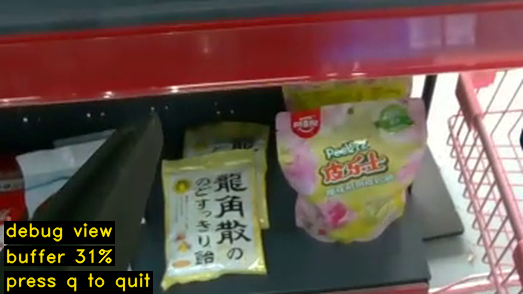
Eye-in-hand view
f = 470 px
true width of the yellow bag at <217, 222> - 13 cm
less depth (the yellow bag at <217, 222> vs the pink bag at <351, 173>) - the pink bag
